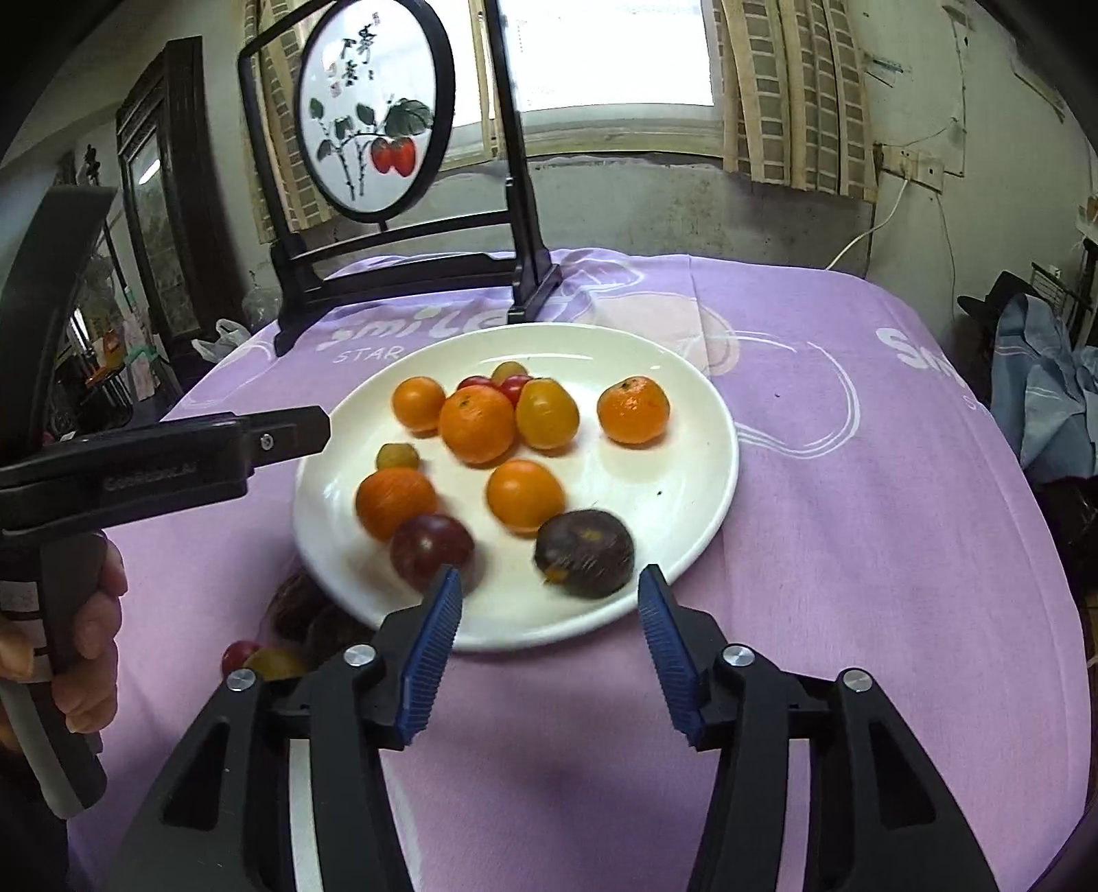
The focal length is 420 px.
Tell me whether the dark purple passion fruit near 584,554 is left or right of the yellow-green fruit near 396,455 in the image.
right
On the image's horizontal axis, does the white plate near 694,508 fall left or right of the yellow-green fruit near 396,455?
right
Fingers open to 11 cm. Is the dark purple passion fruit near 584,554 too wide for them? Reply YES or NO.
NO
